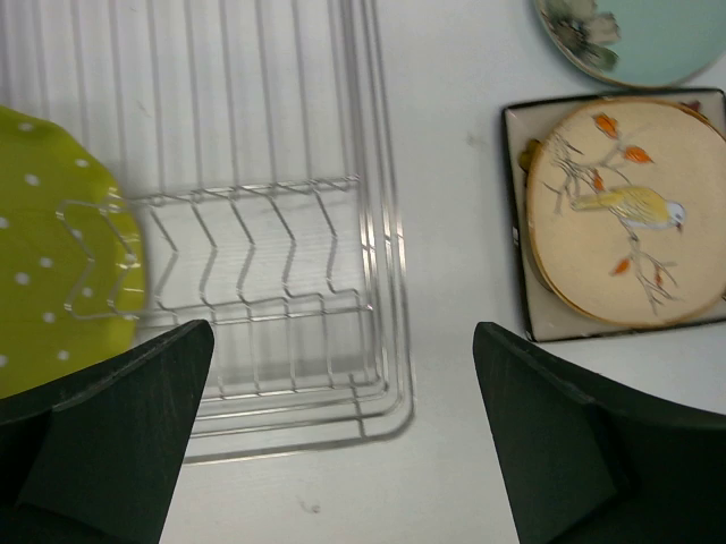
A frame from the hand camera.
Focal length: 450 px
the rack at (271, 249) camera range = 15.3in
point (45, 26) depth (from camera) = 15.3in
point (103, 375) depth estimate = 3.7in
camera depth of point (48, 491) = 2.8in
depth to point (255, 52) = 15.4in
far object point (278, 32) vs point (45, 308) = point (278, 32)
